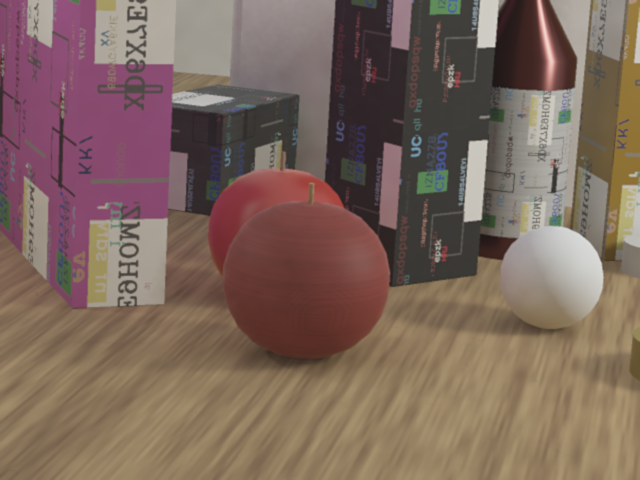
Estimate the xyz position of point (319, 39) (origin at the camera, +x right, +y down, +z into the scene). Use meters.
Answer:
(0.000, -0.144, 1.295)

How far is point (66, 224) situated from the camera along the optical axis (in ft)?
3.151

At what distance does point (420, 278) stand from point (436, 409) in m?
0.234

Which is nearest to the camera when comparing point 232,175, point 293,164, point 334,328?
point 334,328

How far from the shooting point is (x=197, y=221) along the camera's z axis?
3.878 feet

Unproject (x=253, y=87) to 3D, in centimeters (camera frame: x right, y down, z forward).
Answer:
(-4.8, -11.1, 130.8)

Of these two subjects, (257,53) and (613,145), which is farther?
(257,53)

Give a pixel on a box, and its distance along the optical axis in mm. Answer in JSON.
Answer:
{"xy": [226, 140], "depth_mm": 1191}

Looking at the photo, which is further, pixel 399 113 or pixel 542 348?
pixel 399 113

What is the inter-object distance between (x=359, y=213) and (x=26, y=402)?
0.312m

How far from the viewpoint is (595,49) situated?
1158mm

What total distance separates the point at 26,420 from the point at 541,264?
0.301 meters

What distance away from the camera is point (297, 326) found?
857 millimetres

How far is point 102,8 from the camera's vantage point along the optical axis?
0.924 metres

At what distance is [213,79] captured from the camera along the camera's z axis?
183.8 cm

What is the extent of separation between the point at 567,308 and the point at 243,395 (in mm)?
207

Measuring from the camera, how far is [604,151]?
1.139m

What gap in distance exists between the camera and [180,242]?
112.1 cm
